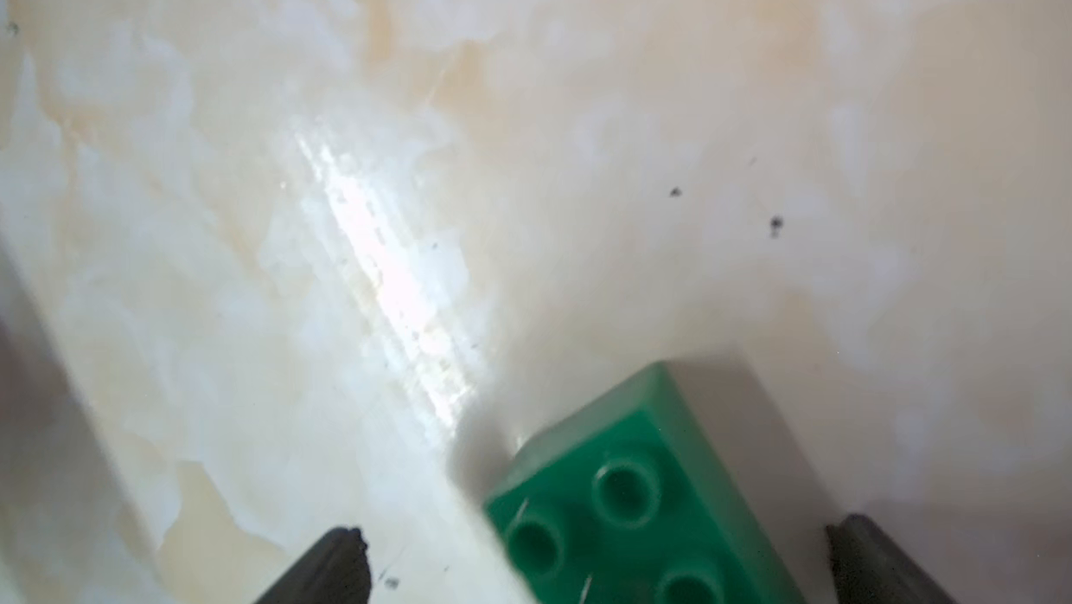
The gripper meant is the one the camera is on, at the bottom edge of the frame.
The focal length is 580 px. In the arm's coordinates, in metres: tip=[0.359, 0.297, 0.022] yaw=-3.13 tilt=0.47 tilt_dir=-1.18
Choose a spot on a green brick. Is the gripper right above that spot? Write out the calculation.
Green brick: pixel (652, 590)
Spot straight below the gripper: (606, 565)
Error right in the picture ≈ 0.008 m
Error up in the picture ≈ 0.002 m
Picture right, in the arm's axes = (cos(yaw), sin(yaw)) = (cos(-3.13), sin(-3.13)) = (-1.000, -0.012)
Picture up, in the arm's axes = (-sin(yaw), cos(yaw)) = (0.012, -1.000)
Move = error right × picture right + error up × picture up = 0.008 × (-1.000, -0.012) + 0.002 × (0.012, -1.000) = (-0.008, -0.002) m
Target = tip + move = (0.359, 0.297) + (-0.008, -0.002) = (0.351, 0.295) m
Distance to move = √((-0.008)² + (-0.002)²) = 0.008 m
Lined up (within 0.02 m)? 0.008 < 0.02, so yes
